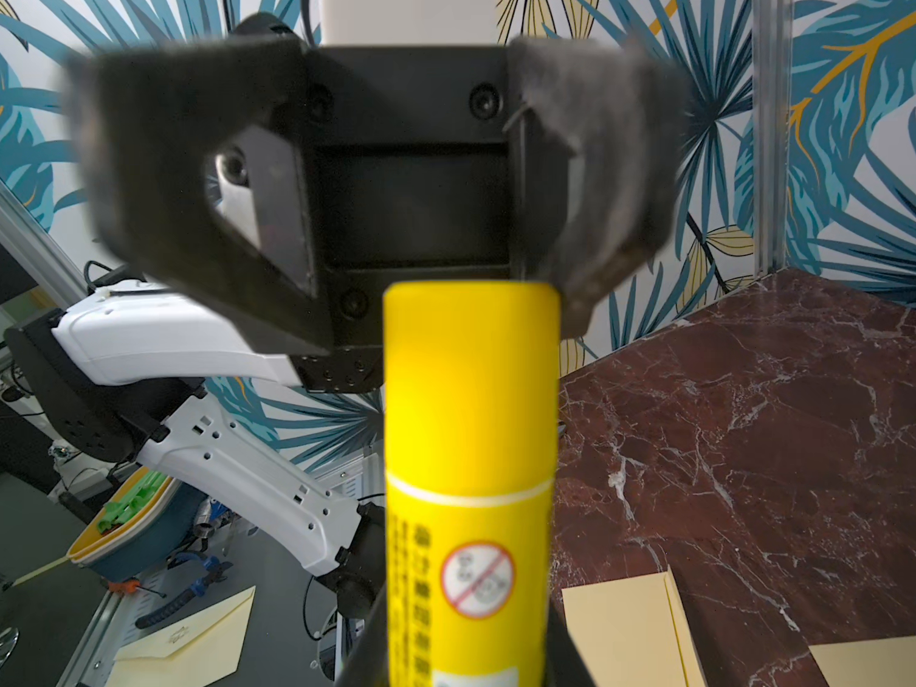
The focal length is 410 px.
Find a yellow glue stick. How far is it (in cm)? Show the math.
Location: (456, 551)
Edges: (387, 505), (551, 505)
Size in pixels = 551 - 387 = 164 px
Real size ≈ 2.3 cm
Depth = focal length × real size / size in pixels = 410 × 2.3 / 164 = 5.7 cm
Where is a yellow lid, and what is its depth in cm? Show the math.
Location: (472, 386)
Edges: (471, 281), (471, 495)
Size in pixels = 495 - 281 = 214 px
Real size ≈ 2.5 cm
Depth = focal length × real size / size in pixels = 410 × 2.5 / 214 = 4.8 cm
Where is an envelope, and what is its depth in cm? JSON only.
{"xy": [188, 655], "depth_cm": 56.1}
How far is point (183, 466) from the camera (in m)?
0.341
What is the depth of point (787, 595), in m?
0.372
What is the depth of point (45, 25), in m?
0.440
